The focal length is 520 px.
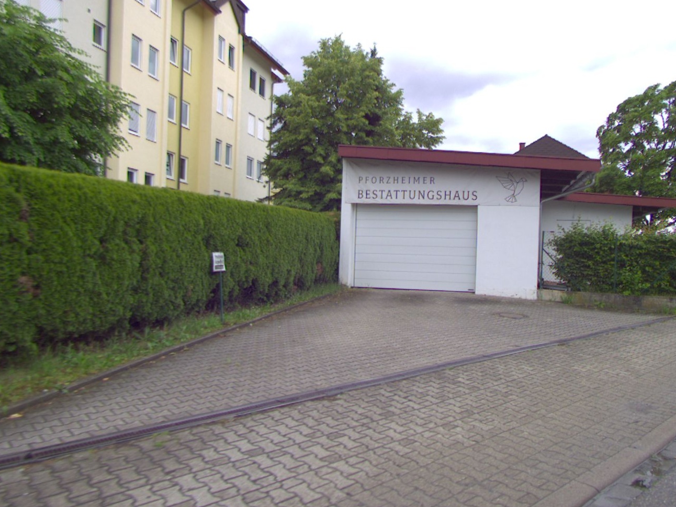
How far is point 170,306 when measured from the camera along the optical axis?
7.32 m

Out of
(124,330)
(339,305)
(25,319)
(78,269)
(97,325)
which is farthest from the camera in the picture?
(339,305)

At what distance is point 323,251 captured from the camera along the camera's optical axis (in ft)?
45.5

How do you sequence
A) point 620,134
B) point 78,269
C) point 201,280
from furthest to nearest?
point 620,134
point 201,280
point 78,269

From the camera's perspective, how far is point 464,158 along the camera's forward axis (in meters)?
14.3

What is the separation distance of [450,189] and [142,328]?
10.1m

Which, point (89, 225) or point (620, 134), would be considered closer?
point (89, 225)

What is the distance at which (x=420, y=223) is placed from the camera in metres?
15.4

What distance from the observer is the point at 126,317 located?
6.93 meters

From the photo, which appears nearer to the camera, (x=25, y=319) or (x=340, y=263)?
(x=25, y=319)

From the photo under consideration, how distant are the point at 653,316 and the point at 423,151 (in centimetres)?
700

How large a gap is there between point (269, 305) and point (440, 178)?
6.96m

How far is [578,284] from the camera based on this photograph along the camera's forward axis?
563 inches

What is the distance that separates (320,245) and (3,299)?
9381 millimetres

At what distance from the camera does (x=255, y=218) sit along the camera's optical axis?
9882mm

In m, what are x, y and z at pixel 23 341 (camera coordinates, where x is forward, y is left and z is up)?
(5.07, 3.03, -0.82)

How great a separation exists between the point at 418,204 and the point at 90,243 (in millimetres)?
11154

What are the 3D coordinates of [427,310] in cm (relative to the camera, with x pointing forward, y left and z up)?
(1132, -196, -120)

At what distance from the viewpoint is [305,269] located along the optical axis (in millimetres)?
12589

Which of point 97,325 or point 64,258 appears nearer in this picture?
point 64,258

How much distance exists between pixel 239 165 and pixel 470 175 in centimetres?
2083

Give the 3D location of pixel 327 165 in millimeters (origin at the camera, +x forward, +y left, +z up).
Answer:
(23655, 447, 3848)

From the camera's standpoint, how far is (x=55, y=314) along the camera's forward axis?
5342mm
